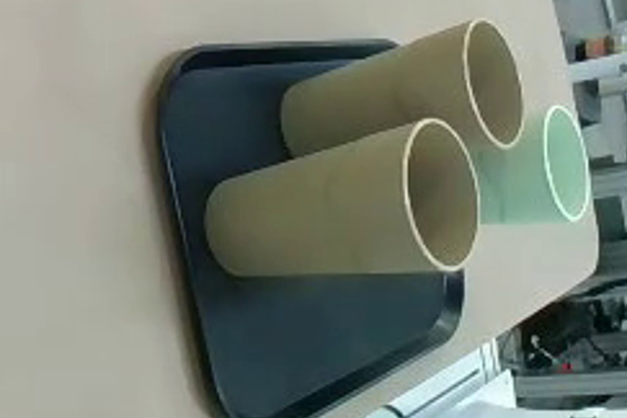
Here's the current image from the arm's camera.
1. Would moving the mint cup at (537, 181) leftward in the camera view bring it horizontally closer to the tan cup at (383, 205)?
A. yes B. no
A
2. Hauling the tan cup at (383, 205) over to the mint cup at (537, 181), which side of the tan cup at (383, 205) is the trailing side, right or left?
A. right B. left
B
